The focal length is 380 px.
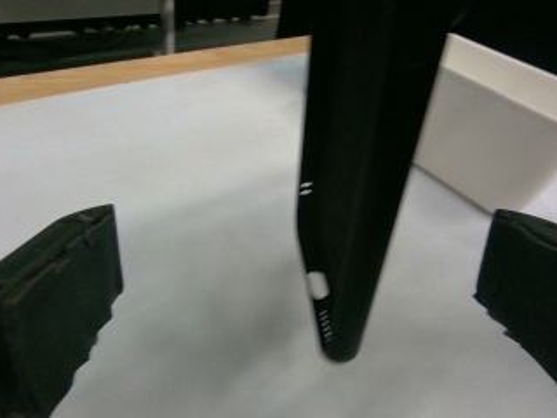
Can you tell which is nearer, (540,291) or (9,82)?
(540,291)

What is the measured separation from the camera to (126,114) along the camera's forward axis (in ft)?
1.157

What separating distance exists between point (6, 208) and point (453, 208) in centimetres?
34.5

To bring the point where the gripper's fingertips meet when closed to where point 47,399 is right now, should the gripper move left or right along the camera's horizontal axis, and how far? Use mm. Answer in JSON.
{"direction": "left", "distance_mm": 45}

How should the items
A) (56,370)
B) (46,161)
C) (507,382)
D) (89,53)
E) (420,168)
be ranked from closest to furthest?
1. (56,370)
2. (507,382)
3. (46,161)
4. (420,168)
5. (89,53)

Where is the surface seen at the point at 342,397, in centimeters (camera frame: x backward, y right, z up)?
(-19.5, 3.2, -9.7)

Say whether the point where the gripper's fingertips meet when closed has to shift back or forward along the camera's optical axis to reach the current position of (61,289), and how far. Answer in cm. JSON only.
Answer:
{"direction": "back", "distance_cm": 4.7}

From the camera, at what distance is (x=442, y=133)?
1.095ft

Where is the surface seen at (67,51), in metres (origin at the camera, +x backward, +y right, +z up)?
(-1.770, -1.017, 0.757)

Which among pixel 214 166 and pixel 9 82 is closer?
pixel 214 166

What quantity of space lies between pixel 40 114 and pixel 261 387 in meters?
0.303

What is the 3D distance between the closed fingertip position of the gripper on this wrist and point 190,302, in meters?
0.129

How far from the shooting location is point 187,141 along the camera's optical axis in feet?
1.104

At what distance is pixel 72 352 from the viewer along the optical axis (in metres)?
0.069

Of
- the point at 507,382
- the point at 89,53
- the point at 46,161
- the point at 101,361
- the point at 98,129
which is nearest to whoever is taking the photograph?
the point at 101,361

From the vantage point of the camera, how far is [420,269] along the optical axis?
0.272 metres

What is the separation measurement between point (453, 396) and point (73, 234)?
213 mm

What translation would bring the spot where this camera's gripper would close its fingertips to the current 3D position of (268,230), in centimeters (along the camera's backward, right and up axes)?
(-16.0, -1.2, -0.8)

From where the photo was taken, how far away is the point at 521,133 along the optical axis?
285 mm

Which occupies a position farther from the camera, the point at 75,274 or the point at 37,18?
the point at 37,18

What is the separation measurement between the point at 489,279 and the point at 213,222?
203 mm

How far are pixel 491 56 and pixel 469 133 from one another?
0.359ft

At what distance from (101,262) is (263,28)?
2.672 metres

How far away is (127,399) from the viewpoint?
17.5 cm

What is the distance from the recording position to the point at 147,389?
180 mm

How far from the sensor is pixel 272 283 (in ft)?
0.785

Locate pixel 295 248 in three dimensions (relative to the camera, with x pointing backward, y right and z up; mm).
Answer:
(-265, 11, -27)
